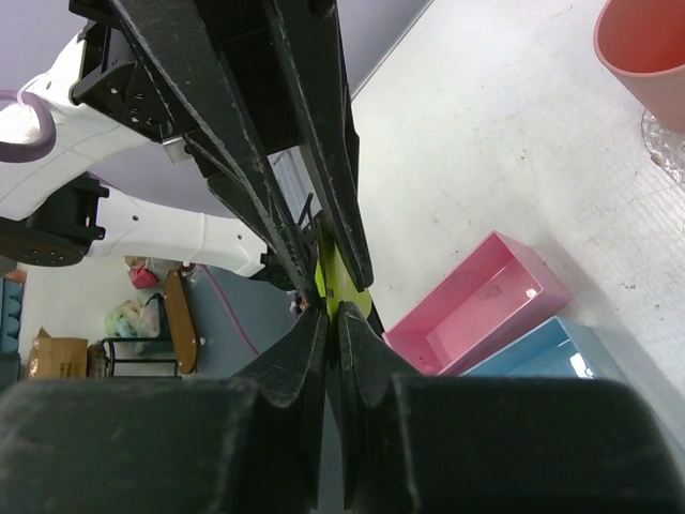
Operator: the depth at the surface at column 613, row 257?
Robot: 38.0 cm
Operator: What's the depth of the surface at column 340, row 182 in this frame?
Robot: 12.3 cm
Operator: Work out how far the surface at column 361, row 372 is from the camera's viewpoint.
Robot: 8.2 cm
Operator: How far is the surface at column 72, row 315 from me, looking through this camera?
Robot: 235.2 cm
